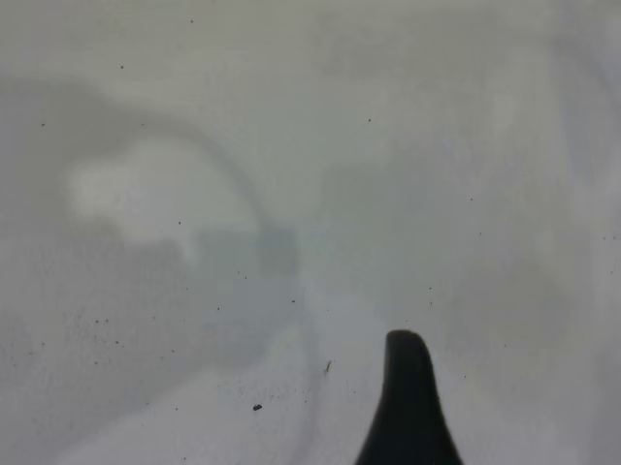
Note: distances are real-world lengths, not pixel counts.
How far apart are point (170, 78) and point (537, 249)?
20.8 centimetres

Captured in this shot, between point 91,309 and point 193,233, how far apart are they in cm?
4.6

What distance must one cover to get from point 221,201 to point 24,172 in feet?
0.228

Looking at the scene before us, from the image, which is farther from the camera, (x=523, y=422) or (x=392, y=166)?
(x=523, y=422)

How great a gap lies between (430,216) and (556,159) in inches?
3.39

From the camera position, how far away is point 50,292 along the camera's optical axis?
0.213m

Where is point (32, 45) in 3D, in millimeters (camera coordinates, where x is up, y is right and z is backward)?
(65, -95, -201)

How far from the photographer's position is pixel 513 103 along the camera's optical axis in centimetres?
29.9

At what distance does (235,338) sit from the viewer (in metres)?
0.245

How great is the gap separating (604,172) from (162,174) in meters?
0.246

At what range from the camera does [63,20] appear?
0.204 metres

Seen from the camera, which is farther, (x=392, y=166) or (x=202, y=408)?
(x=392, y=166)

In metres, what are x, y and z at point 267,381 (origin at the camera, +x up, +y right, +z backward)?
(-0.061, -0.021, -0.255)

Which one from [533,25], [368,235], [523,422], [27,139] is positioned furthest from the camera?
[523,422]

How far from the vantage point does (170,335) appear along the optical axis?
0.234 m

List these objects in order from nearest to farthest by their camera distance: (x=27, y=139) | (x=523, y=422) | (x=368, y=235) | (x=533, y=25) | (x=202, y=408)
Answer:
(x=27, y=139)
(x=202, y=408)
(x=368, y=235)
(x=533, y=25)
(x=523, y=422)

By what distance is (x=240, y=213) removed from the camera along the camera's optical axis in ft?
0.788

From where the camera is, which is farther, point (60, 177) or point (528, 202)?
point (528, 202)

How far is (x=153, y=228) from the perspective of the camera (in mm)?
226

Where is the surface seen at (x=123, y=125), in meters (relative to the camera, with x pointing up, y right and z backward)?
(0.041, -0.070, -0.217)

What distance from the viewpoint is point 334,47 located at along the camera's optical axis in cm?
25.0

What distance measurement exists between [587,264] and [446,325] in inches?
3.98

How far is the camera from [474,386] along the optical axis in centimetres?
31.1
